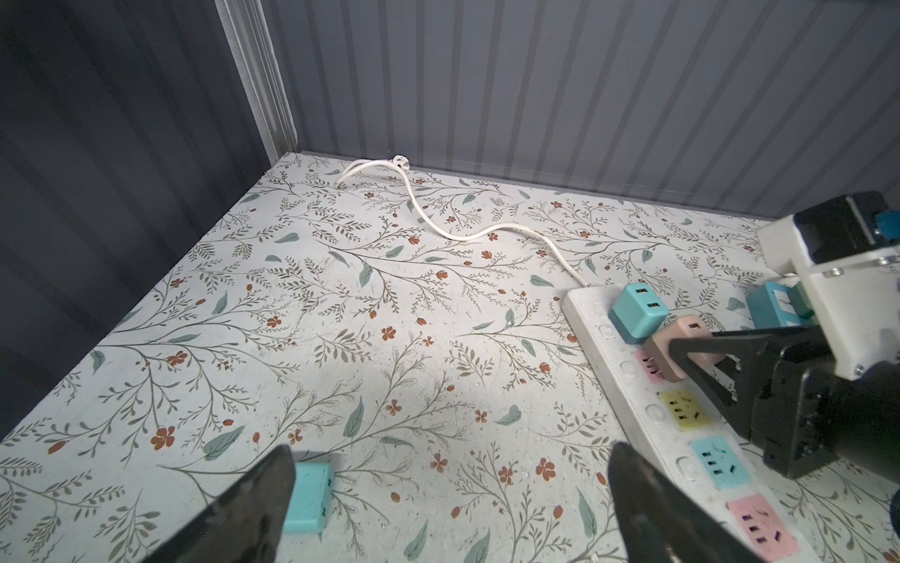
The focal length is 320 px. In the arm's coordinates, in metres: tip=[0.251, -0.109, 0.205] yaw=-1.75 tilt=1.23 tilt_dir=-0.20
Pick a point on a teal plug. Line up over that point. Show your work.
Teal plug: at (311, 497)
Going straight down, the gripper lands at: (428, 551)
Gap right in the image ≈ -0.087 m
Gap up in the image ≈ 0.027 m
Image right, in the arm's axes = (cos(yaw), sin(yaw)) = (cos(-1.75), sin(-1.75)) = (-0.178, -0.984)
Image up, in the arm's axes = (-sin(yaw), cos(yaw)) = (0.984, -0.178)
Move = gap right × image right + gap up × image up = -0.087 × (-0.178, -0.984) + 0.027 × (0.984, -0.178) = (0.042, 0.081) m
Target = tip + move = (0.251, -0.109) + (0.042, 0.081) = (0.293, -0.028) m
Distance to move = √(0.042² + 0.081²) = 0.091 m
Lined up before moving (within 0.02 m)? 0.091 ≥ 0.02, so no
